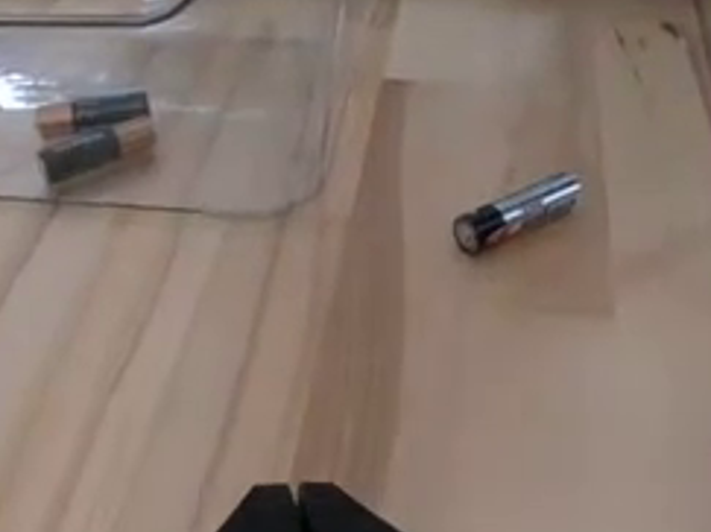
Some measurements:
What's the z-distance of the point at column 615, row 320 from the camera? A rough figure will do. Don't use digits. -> thirty-two centimetres
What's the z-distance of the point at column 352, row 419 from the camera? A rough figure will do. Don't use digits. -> twenty-nine centimetres
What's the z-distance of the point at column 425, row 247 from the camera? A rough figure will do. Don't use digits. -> thirty-five centimetres
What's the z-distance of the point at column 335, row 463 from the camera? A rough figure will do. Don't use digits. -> twenty-seven centimetres
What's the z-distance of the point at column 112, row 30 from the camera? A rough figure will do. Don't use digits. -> thirty-two centimetres
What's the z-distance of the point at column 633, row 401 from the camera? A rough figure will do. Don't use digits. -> thirty centimetres
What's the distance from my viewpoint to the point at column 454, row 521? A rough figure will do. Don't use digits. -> twenty-six centimetres
